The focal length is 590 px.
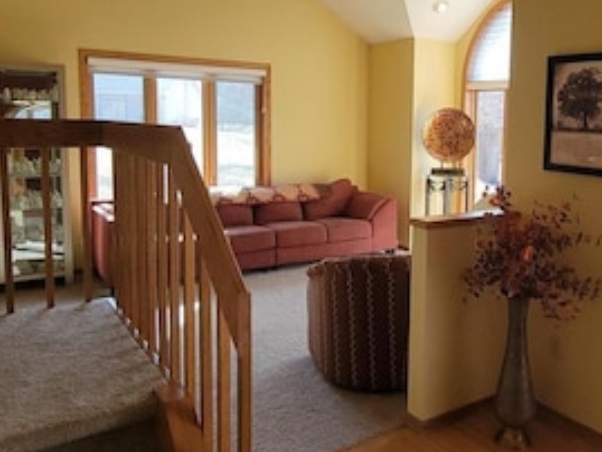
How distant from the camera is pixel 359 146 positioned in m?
6.96

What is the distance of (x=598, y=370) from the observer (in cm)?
255

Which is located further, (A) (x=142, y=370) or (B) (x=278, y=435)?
(B) (x=278, y=435)

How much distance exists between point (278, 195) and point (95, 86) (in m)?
1.95

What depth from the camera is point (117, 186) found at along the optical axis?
2.76 metres

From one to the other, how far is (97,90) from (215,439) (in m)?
4.56

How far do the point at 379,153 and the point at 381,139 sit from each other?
16 centimetres

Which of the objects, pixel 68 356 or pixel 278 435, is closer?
pixel 68 356

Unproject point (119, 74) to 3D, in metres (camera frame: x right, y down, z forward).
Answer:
(-1.62, -1.43, 5.73)

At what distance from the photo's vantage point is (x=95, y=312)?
9.46 feet

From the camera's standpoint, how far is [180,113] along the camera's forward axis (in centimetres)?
609

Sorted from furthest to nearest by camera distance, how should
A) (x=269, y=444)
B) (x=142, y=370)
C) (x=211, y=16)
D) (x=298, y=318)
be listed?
(x=211, y=16) → (x=298, y=318) → (x=269, y=444) → (x=142, y=370)

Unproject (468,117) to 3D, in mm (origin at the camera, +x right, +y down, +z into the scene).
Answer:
(1781, -1148, 5898)

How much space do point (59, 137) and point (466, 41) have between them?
4.74 meters

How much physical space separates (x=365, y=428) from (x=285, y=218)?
11.1 feet

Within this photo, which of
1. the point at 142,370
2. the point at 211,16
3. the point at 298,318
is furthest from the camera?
the point at 211,16

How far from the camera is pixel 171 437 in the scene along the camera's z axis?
6.30ft

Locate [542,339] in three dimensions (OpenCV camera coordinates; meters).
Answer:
(1.21, 0.55, 2.82)

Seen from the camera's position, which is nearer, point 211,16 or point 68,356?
point 68,356

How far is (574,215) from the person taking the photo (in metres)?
2.54

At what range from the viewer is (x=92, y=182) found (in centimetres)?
572

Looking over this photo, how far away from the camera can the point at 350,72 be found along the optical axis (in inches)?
264

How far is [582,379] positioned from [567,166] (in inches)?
39.1
